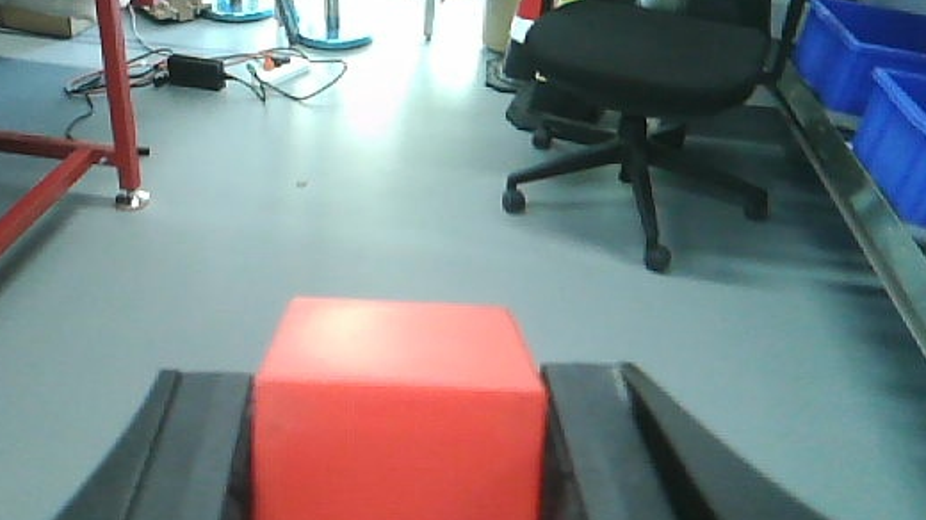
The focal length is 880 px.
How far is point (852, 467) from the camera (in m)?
1.47
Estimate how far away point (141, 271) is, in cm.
188.5
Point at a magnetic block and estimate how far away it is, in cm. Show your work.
Position in the image: (399, 415)
Edges: (254, 467), (538, 476)
Span in pixels = sqrt((538 - 254)^2 + (476 - 467)^2) = 284 px
Actual span ≈ 3.0 cm
Distance = focal length * actual span / span in pixels = 880 * 3.0 / 284 = 9.3 cm
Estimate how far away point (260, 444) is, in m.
0.09
